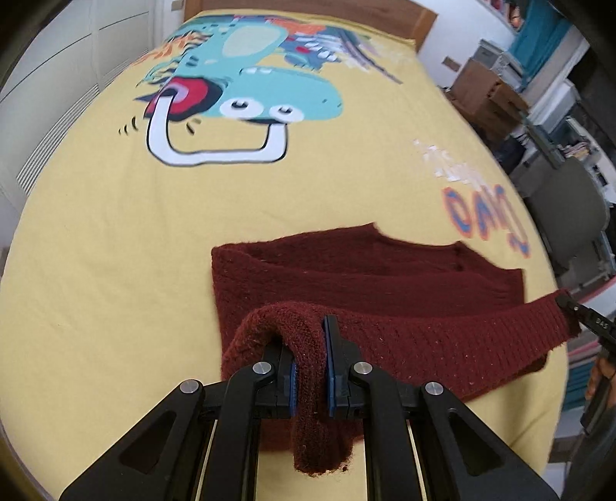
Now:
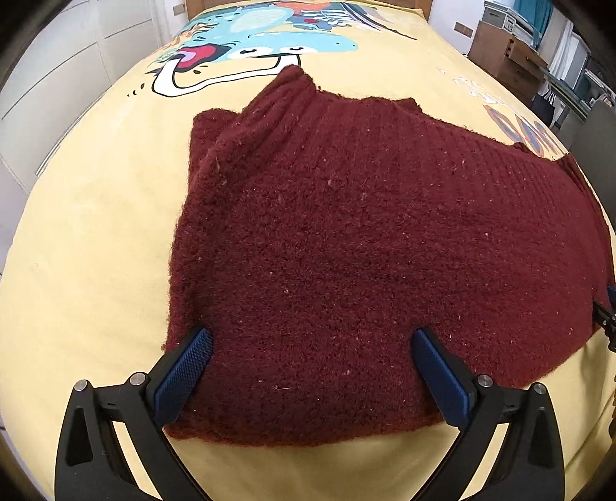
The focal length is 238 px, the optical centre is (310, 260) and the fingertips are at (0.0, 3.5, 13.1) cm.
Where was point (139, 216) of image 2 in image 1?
[168, 313]
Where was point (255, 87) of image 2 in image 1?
[248, 183]
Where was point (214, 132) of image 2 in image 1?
[232, 273]
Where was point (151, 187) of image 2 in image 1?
[173, 289]
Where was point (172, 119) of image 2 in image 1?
[175, 205]
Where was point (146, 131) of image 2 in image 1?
[152, 213]
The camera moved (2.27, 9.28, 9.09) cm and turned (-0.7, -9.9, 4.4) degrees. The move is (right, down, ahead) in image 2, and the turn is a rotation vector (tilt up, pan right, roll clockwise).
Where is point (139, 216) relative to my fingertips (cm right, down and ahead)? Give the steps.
Same point in image 1: (168, 313)
Lens distortion: too large to triangulate
Depth by eye ≈ 13.7 cm
Right of the camera ≈ -12.3 cm
Down from the camera ≈ -3.1 cm
From the fingertips = (right, down, depth) − fingertips = (-12.3, -3.1, 13.7) − (0.0, 3.5, 13.1) = (-12.3, -6.6, 0.6) cm
Would the fingertips close on that exact spot? no
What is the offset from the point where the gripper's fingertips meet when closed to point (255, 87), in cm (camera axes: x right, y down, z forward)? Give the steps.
Same point in image 1: (248, 183)
Lens distortion: too large to triangulate
Depth by eye ≈ 21.4 cm
Right of the camera ≈ -6.3 cm
Down from the camera ≈ -19.7 cm
From the fingertips = (right, down, depth) − fingertips = (-6.3, -19.7, 21.4) − (0.0, 3.5, 13.1) = (-6.3, -23.2, 8.3) cm
Would the fingertips close on that exact spot? no
